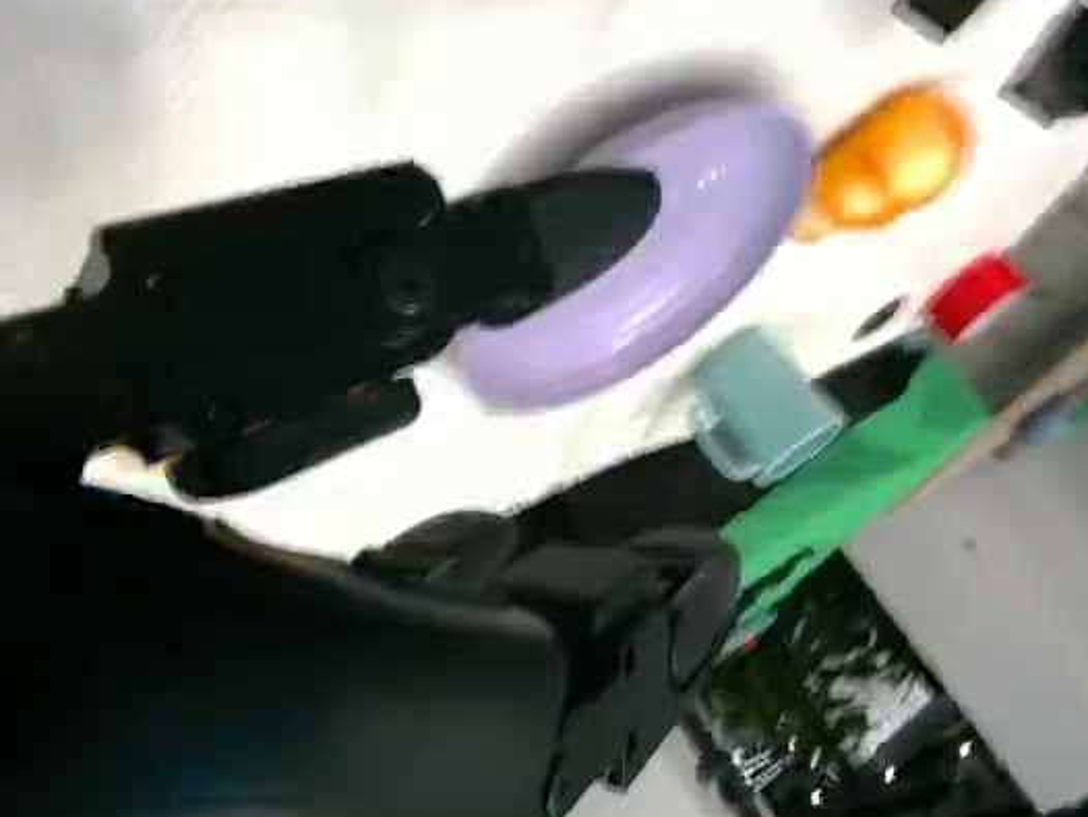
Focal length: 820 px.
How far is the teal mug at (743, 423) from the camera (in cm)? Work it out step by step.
Physical span ≈ 9.3 cm
Edge pixels: (709, 458), (797, 370)
Apparent span = √((797 - 709)² + (458 - 370)²) = 124 px
Distance = focal length · physical span / apparent span = 820 · 9.3 / 124 = 61.5 cm
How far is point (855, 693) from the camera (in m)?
4.366
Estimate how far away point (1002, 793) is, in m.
4.447
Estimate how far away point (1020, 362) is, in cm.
208.3
